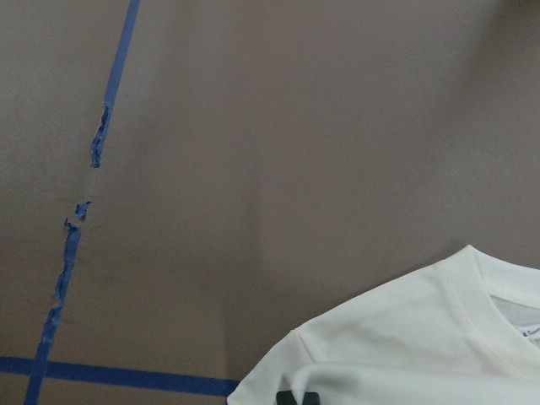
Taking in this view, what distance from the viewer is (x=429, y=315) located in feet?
0.837

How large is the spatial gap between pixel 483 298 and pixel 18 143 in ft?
1.201

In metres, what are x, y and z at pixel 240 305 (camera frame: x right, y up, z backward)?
(-0.021, -0.068, -0.266)

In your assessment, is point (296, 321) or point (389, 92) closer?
point (296, 321)

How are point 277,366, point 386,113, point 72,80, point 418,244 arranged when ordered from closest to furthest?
point 277,366
point 418,244
point 386,113
point 72,80

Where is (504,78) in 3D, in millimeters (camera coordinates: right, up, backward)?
(190, 103, -317)

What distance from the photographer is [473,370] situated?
24.3 cm

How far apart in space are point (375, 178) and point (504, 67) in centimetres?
14.9

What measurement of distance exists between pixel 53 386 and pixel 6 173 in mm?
167

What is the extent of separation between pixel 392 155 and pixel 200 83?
16.7 cm

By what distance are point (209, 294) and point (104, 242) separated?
0.286 feet

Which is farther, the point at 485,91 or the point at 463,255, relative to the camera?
the point at 485,91

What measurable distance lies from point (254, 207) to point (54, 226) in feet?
0.489

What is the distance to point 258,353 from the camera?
0.837 feet

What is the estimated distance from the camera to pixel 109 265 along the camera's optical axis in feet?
0.916

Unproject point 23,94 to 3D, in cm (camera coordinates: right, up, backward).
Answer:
(-21.0, 9.3, -33.1)

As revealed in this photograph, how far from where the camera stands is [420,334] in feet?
0.825

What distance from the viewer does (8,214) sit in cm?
29.5

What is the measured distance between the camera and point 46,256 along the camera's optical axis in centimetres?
28.3

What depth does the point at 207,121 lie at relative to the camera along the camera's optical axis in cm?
31.5

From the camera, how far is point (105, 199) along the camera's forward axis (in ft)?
0.971

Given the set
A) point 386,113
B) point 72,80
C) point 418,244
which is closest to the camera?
point 418,244

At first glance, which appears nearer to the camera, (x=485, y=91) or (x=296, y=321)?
(x=296, y=321)
